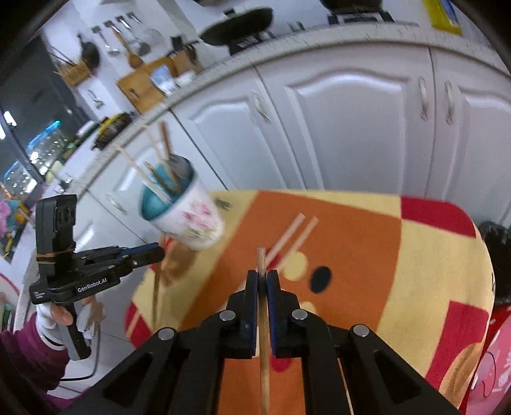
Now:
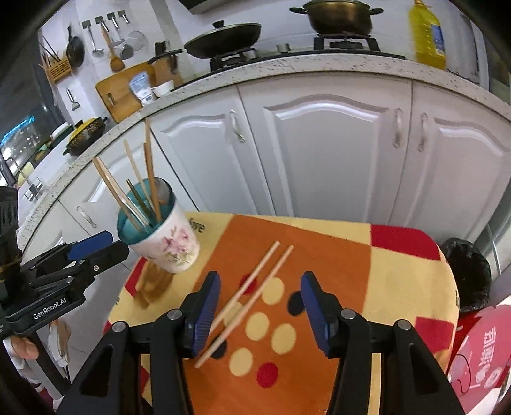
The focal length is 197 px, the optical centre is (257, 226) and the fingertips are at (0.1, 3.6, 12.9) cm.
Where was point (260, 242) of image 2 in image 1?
[283, 216]
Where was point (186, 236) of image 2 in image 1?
[208, 212]
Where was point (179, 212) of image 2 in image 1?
[200, 188]
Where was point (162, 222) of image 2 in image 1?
[180, 196]
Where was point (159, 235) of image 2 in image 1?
[179, 210]
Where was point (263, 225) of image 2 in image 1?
[287, 199]
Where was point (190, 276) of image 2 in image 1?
[214, 254]
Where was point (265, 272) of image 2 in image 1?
[288, 246]
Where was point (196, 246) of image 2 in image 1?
[219, 223]
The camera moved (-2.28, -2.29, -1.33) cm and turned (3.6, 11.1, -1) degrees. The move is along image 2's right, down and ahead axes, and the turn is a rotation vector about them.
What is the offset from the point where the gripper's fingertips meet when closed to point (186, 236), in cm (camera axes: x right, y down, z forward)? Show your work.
Same point in image 1: (208, 212)
Lens distortion: too large to triangulate
Estimated depth: about 31.5 cm
Right of the camera: about -11.9 cm
Down from the camera: about 1.7 cm
Offset = (right, down, depth) - fingertips = (-11.9, 1.7, 31.5) - (0.1, 3.6, 12.9) = (-12.0, -1.9, 18.6) cm
Would the fingertips close on that exact spot? no
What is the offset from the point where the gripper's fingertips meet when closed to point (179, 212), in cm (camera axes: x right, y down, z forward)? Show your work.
Same point in image 1: (200, 188)
Lens distortion: too large to triangulate
Estimated depth: about 29.2 cm
Right of the camera: about -12.2 cm
Down from the camera: about -2.2 cm
Offset = (right, down, depth) - fingertips = (-12.2, -2.2, 29.2) - (0.1, 3.6, 12.9) = (-12.3, -5.8, 16.3) cm
Would the fingertips close on that exact spot? no
